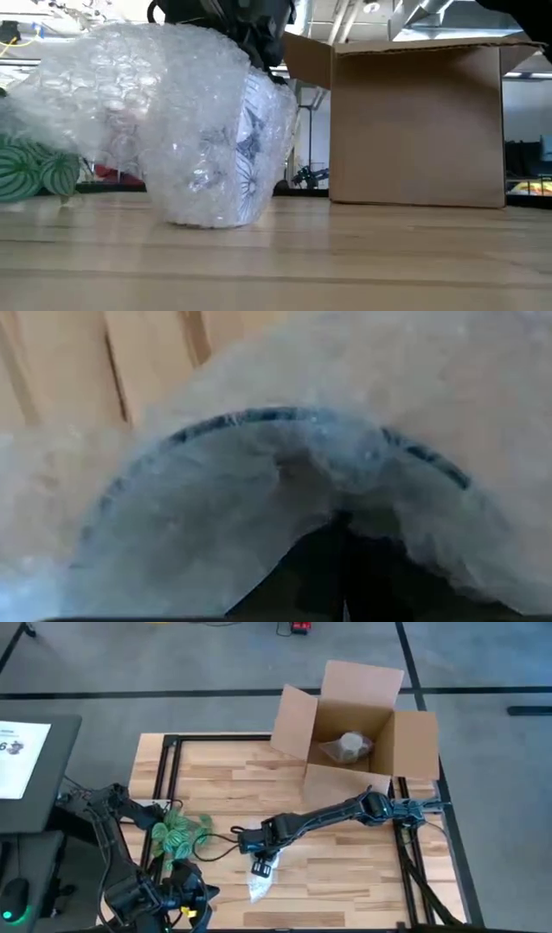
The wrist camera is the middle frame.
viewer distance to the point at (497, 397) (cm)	14
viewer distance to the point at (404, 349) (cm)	15
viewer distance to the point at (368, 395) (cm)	15
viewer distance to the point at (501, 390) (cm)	14
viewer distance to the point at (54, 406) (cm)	19
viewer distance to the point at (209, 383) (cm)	17
